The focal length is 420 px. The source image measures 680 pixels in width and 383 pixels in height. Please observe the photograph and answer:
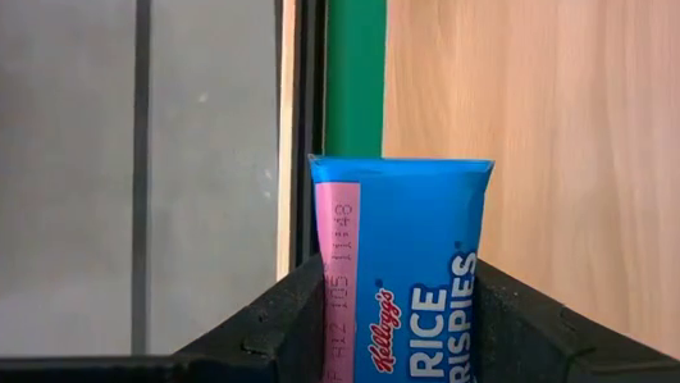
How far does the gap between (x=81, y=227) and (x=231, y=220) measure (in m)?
0.746

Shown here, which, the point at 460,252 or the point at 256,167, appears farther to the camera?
the point at 256,167

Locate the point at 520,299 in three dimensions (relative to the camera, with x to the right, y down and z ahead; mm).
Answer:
(34, 20, 76)

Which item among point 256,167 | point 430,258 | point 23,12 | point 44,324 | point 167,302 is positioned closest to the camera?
point 430,258

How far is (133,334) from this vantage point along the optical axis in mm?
1567

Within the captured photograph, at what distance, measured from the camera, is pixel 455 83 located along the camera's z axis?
0.882 ft

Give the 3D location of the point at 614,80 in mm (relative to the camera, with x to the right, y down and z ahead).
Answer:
(159, -65, 233)

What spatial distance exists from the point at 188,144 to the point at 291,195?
1.253m

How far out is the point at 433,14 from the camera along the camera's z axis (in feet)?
0.904

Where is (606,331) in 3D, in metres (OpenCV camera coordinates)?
(0.042, 0.022, 0.064)

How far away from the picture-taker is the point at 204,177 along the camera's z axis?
1455 mm

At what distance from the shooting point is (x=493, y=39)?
26.0 cm

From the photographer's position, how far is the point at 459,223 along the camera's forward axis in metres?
0.083

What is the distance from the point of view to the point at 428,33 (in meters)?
0.277

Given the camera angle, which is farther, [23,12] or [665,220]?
[23,12]

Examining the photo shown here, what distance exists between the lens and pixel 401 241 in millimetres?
84

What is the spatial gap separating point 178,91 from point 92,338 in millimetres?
1031

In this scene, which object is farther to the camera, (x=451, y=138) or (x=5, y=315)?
(x=5, y=315)

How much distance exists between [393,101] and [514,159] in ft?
0.289

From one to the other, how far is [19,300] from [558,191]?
2.264 meters

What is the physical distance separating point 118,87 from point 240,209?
2.486 ft

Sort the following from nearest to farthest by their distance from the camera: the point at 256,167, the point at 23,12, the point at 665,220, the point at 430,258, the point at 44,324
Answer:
the point at 430,258
the point at 665,220
the point at 256,167
the point at 44,324
the point at 23,12

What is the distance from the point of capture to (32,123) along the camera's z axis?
1858 millimetres
